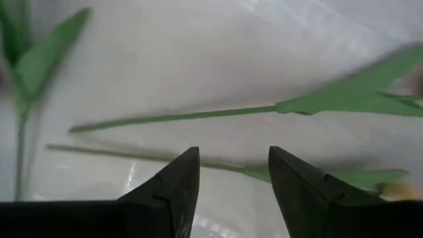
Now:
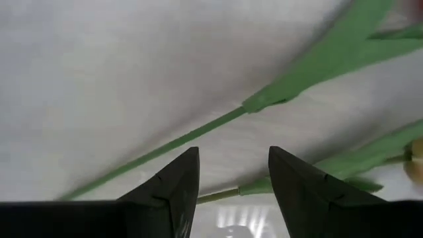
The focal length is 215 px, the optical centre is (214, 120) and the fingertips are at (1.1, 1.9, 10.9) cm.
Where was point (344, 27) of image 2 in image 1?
[365, 80]
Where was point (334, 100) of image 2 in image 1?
[339, 130]
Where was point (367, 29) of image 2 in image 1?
[379, 85]
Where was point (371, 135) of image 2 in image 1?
[358, 169]
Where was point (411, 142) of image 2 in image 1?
[387, 185]
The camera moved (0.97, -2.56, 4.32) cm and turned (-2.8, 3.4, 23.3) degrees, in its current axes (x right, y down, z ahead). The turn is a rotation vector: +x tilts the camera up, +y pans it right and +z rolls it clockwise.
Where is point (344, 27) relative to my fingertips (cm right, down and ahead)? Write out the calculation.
In image 1: (365, 80)
Lens distortion: small
Without the rotation = (365, 80) rotated by (2.8, -3.4, -23.3) degrees = (320, 18)
Parallax in x = 320 − 344 = -24 px
Pixels from centre = 320 − 214 = 106 px
Depth = (focal length × move right − pixels from centre × move ahead) / parallax = (215 × 0.97 − 106 × 4.32) / (-24) = (208.55 − 457.92) / (-24) = -249.37 / (-24) = 10.4 cm
Right of the camera ≈ 6.4 cm
Down from the camera ≈ -4.6 cm
Offset = (right, down, depth) − fingertips = (6.4, -4.6, 10.4) − (1.1, 1.9, 10.9) = (5.3, -6.5, -0.5) cm
Would closing now pinch that exact spot? no
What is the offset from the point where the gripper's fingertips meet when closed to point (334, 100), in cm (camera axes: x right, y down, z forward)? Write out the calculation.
In image 1: (339, 130)
Lens distortion: small
Without the rotation = (339, 130) rotated by (2.8, -3.4, -23.3) degrees = (315, 73)
Parallax in y = 73 − 100 = -27 px
Pixels from centre = 73 − 120 = -47 px
Depth = (focal length × move down − pixels from centre × move ahead) / parallax = (215 × (-2.56) − (-47) × 4.32) / (-27) = (-550.4 − (-203.04)) / (-27) = -347.36 / (-27) = 12.9 cm
Right of the camera = (x − centre x) × depth / focal length = (334 − 214) × 12.9 / 215 = 7.2 cm
Down from the camera = (y − centre y) × depth / focal length = (100 − 120) × 12.9 / 215 = -1.2 cm
Offset = (right, down, depth) − fingertips = (7.2, -1.2, 12.9) − (1.1, 1.9, 10.9) = (6.1, -3.1, 2.0) cm
Would closing now pinch that exact spot? no
